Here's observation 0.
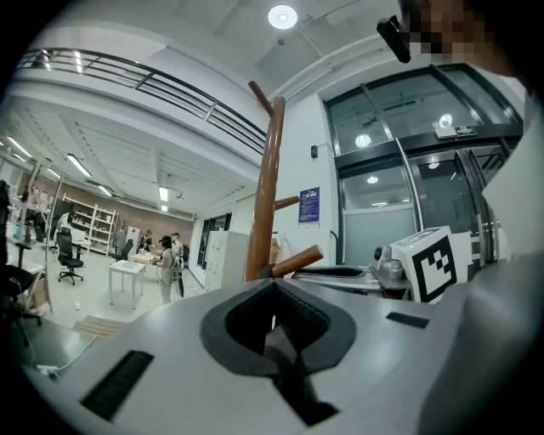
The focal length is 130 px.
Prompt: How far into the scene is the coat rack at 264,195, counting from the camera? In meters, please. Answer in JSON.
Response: {"estimate_m": 0.2}

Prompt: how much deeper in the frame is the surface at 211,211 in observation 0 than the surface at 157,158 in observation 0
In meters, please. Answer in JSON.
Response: {"estimate_m": 2.5}

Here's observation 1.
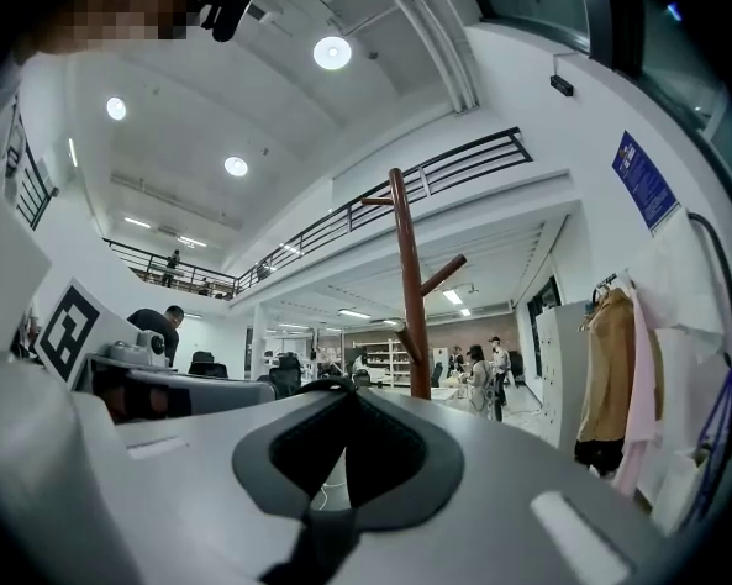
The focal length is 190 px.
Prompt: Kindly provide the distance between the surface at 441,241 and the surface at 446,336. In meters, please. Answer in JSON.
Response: {"estimate_m": 4.1}

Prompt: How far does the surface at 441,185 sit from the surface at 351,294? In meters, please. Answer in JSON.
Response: {"estimate_m": 2.7}

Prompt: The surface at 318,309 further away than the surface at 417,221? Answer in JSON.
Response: {"estimate": true}

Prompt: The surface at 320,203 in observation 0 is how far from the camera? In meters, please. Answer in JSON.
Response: {"estimate_m": 1.5}

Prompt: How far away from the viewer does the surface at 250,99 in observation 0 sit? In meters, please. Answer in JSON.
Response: {"estimate_m": 2.4}

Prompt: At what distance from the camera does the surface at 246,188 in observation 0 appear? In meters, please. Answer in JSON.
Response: {"estimate_m": 2.7}

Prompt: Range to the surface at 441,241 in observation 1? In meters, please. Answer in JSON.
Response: {"estimate_m": 1.8}

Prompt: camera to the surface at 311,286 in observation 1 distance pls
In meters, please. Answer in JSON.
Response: {"estimate_m": 3.1}

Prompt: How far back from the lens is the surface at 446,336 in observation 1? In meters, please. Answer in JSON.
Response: {"estimate_m": 5.2}

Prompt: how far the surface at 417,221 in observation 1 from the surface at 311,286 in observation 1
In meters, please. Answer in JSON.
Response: {"estimate_m": 2.0}

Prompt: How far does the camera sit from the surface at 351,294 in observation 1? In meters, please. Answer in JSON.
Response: {"estimate_m": 4.0}

